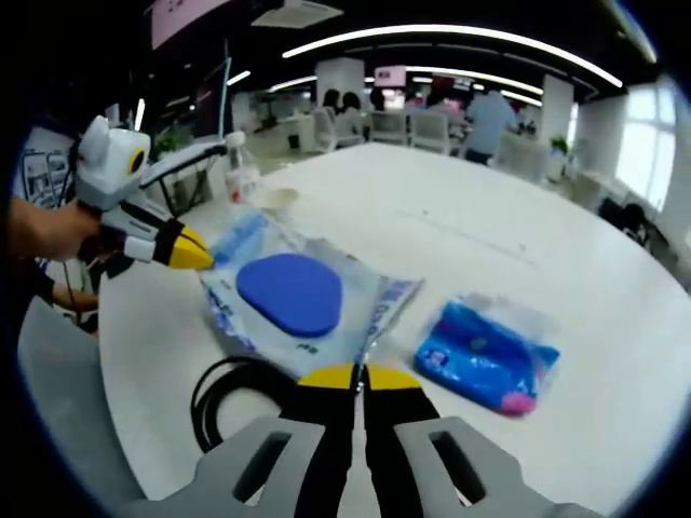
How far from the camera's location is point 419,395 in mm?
74

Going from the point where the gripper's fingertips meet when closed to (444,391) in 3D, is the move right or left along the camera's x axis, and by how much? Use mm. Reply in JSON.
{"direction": "right", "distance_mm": 68}

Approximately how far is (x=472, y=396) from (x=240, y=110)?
5842 millimetres

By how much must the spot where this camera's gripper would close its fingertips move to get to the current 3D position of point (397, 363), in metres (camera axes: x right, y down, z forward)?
(0.028, 0.038, 0.067)

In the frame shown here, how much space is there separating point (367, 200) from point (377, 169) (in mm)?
231

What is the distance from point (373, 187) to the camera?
20.58 inches

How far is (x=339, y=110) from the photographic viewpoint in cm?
219.3

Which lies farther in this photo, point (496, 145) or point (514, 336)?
point (496, 145)

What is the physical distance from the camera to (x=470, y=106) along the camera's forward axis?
5.954ft

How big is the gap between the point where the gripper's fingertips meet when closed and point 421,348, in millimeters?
82

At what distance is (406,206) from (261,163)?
155.97 inches

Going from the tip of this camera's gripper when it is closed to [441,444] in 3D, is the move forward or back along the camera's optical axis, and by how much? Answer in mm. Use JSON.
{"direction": "back", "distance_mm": 78}

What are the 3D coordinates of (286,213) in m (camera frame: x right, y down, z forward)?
(-0.088, -0.064, 0.281)

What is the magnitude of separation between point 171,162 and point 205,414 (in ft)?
2.082

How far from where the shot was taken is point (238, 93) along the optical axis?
11.909 feet

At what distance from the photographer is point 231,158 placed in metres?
0.296

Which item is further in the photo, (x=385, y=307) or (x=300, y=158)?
(x=300, y=158)

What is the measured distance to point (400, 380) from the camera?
0.086 meters

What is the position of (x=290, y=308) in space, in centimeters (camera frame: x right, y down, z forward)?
(-5.1, 3.6, 17.3)

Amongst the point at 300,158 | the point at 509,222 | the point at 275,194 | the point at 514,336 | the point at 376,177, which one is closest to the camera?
the point at 514,336

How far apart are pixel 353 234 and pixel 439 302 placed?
0.576ft

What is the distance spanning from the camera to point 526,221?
408 mm

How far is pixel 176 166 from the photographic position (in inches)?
15.79

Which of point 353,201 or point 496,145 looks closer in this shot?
point 353,201

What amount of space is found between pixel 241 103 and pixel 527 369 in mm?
5906

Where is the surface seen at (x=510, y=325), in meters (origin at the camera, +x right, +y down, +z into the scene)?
(0.140, 0.057, 0.167)

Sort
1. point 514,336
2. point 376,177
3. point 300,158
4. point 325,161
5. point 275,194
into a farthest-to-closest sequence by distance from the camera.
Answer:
1. point 300,158
2. point 325,161
3. point 376,177
4. point 275,194
5. point 514,336
